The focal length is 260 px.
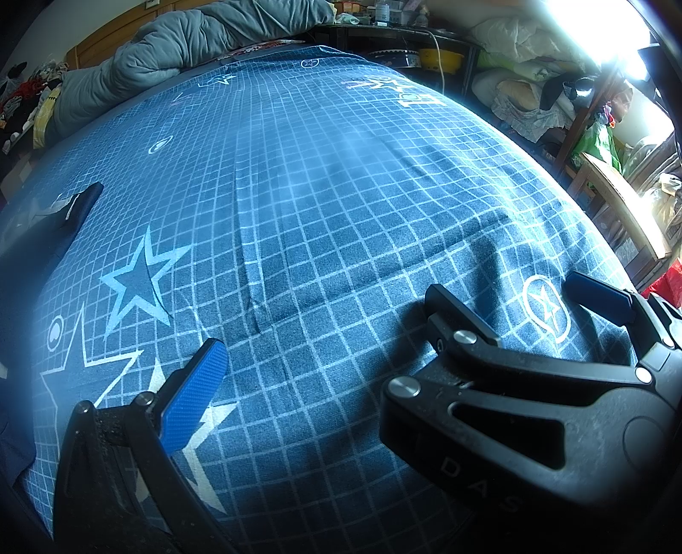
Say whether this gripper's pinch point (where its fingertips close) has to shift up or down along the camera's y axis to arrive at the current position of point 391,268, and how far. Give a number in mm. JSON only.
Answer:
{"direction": "up", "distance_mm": 42}

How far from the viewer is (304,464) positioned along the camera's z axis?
0.305 feet

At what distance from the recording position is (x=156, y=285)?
0.434 feet

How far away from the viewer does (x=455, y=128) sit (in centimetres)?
28.0

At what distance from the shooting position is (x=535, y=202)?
202 millimetres

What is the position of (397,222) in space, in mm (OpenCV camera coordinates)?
(40, -39, 171)

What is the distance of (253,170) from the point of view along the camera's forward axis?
19.6 centimetres

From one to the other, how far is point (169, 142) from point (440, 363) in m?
0.350

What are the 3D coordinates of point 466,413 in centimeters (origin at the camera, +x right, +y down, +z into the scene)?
(3.6, 3.7, 6.1)

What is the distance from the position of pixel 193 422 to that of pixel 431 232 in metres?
0.171

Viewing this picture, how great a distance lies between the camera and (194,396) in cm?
8.4

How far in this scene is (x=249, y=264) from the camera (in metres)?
0.144

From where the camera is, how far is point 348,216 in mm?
172

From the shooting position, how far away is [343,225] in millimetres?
167

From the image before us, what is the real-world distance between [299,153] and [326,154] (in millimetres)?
25

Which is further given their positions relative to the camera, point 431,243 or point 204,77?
point 204,77

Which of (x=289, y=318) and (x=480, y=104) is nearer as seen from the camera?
(x=289, y=318)

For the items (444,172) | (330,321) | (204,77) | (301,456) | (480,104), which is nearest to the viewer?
(301,456)

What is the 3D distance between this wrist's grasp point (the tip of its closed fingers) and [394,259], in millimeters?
62

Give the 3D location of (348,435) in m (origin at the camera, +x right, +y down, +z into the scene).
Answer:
(0.004, 0.068, 0.101)

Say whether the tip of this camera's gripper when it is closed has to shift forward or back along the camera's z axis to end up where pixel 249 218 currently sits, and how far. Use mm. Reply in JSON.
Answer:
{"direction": "forward", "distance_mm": 34}

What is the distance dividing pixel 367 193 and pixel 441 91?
135.7 centimetres

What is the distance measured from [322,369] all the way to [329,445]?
0.036m

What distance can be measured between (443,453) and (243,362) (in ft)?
0.313

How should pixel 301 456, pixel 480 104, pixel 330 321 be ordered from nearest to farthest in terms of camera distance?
pixel 301 456
pixel 330 321
pixel 480 104

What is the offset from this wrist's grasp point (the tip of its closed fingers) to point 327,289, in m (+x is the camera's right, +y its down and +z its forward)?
(-0.006, -0.030, 0.008)

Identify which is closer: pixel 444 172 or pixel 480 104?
pixel 444 172
